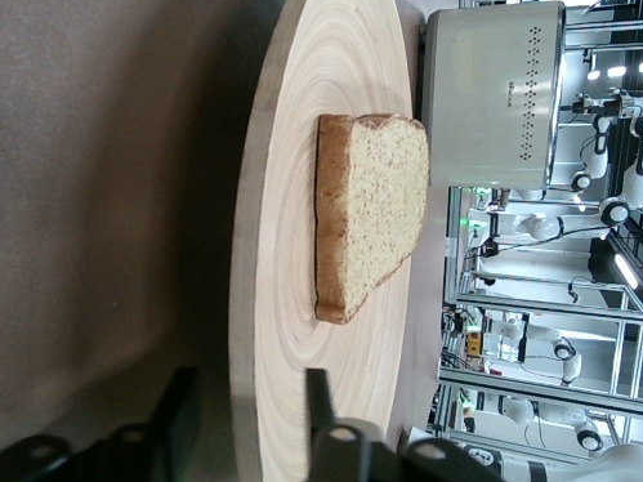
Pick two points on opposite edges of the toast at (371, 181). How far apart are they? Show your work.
True span ~ 10.7 cm
Opposite edges: (371, 115), (371, 291)
Span in pixels = 291 - 115 = 176 px
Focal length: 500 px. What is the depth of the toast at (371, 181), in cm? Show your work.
Depth = focal length * true span / span in pixels = 500 * 10.7 / 176 = 30.4 cm
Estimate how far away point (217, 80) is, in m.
0.20
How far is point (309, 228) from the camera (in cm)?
26.1
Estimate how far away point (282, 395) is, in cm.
22.7
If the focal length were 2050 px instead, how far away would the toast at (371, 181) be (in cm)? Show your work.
Depth = focal length * true span / span in pixels = 2050 * 10.7 / 176 = 124.6 cm
